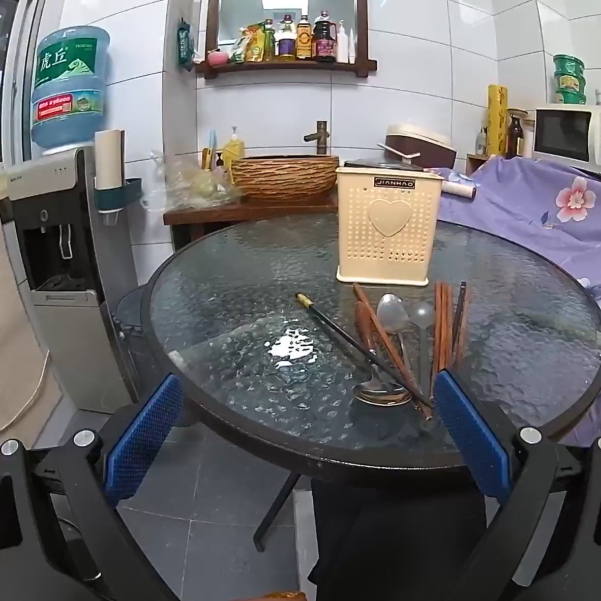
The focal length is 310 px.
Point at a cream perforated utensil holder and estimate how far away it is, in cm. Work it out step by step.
Pixel: (387, 230)
Edges: (338, 223), (435, 228)
Apparent size = √((435 − 338)² + (228 − 223)²) = 97 px
Actual size ≈ 13.2 cm
Distance = focal length × actual size / apparent size = 310 × 13.2 / 97 = 42.2 cm
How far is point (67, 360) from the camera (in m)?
0.843
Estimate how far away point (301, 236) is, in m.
0.656
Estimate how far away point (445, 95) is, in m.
1.203
